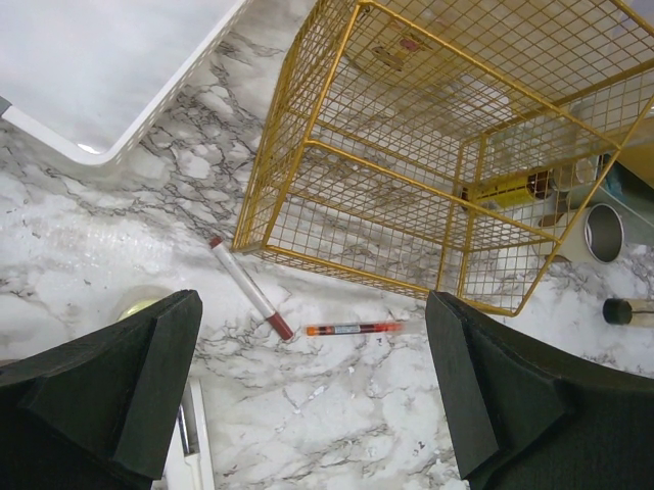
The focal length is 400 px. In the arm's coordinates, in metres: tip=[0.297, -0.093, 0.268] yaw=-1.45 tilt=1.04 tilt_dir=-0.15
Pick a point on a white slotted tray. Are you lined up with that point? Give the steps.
White slotted tray: at (92, 68)
Spot straight below the gripper: (210, 296)
Error right in the image ≈ -0.109 m
Error up in the image ≈ 0.200 m
Image right, in the arm's axes = (cos(yaw), sin(yaw)) = (cos(-1.45), sin(-1.45)) = (0.121, -0.993)
Image up, in the arm's axes = (-sin(yaw), cos(yaw)) = (0.993, 0.121)
Move = error right · image right + error up · image up = -0.109 · (0.121, -0.993) + 0.200 · (0.993, 0.121) = (0.185, 0.132) m
New position = tip + move = (0.297, -0.093) + (0.185, 0.132) = (0.482, 0.039) m
Distance to move = √(0.185² + 0.132²) = 0.227 m
Lined up (within 0.02 m)? 0.227 ≥ 0.02, so no
